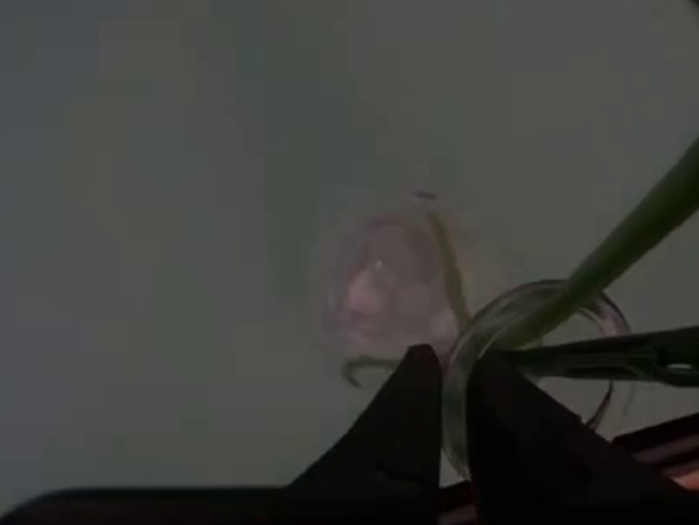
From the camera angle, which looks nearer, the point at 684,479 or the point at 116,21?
the point at 116,21

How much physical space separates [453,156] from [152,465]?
6.03 inches

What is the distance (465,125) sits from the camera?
19.5cm

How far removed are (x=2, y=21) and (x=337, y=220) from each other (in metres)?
0.110

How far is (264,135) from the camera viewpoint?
18.5 cm

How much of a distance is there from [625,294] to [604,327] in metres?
0.016

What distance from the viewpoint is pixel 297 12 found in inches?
7.05

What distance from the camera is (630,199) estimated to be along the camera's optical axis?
0.696ft

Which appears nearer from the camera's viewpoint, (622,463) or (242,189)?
(622,463)

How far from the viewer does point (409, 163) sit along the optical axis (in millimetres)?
195

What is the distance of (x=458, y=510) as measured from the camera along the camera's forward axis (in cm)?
22.5

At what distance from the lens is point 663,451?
236 millimetres

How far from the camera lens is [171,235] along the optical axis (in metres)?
0.188

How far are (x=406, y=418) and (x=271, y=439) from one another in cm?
14.7

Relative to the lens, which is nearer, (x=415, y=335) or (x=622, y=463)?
(x=622, y=463)

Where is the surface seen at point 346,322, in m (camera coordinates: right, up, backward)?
(-0.001, -0.022, -0.203)

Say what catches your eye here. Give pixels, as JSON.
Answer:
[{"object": "clear glass vase", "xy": [532, 370]}]

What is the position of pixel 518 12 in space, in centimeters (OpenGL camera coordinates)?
(5.9, 8.6, -19.0)
